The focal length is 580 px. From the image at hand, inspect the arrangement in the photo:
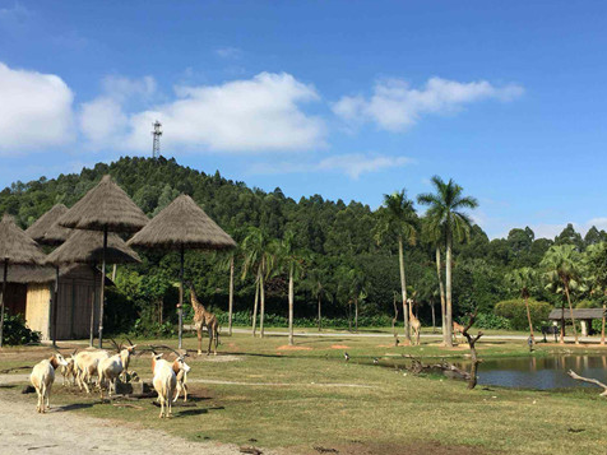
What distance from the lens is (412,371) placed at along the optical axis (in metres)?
24.5

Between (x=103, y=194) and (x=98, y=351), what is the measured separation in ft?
45.0

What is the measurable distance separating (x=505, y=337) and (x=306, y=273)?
26.2 metres

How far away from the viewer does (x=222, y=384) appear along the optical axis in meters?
17.5

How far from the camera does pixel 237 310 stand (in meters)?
76.6

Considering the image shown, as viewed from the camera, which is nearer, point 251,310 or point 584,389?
point 584,389

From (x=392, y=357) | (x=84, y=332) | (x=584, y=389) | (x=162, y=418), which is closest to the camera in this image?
(x=162, y=418)

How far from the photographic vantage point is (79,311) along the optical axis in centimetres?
3788

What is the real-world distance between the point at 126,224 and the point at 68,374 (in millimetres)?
10764

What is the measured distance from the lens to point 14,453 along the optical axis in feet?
29.1

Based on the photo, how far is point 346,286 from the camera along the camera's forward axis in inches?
2765

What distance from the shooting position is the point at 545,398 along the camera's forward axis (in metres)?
16.8

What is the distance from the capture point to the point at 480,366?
30639mm

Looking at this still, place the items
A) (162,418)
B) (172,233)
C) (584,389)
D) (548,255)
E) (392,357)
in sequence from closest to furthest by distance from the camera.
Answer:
(162,418)
(584,389)
(172,233)
(392,357)
(548,255)

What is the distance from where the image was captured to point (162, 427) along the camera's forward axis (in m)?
11.0

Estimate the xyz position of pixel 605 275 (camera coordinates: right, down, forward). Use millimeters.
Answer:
(14163, 2286, 27180)

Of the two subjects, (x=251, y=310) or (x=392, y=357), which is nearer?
(x=392, y=357)

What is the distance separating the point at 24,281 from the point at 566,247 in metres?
47.4

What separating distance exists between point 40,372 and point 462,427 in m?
8.83

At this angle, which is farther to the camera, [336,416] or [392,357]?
[392,357]

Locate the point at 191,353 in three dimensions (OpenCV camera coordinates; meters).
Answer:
(-5.08, 5.76, 26.53)

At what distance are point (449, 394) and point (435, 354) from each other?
1865cm

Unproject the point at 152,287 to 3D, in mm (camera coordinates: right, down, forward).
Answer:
(-12133, 4838, 46997)
